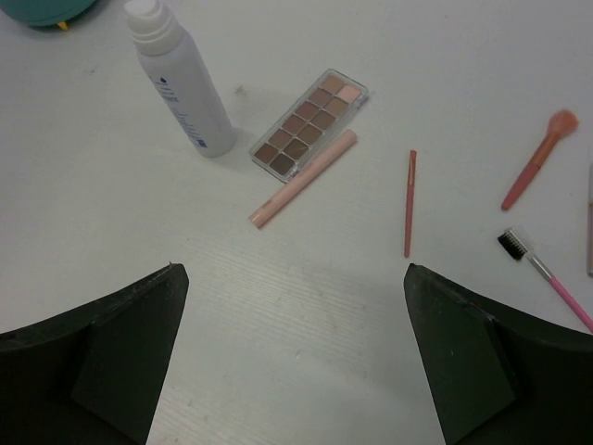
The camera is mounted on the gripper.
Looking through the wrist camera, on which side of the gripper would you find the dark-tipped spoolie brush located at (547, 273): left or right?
right
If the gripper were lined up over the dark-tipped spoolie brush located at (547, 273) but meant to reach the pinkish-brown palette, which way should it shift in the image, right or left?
left
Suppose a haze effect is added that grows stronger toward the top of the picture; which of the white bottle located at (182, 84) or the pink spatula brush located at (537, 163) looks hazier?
the white bottle
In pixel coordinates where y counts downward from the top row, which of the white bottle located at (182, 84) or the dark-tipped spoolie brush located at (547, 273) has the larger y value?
the dark-tipped spoolie brush
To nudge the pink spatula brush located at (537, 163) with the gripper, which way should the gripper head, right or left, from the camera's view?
right
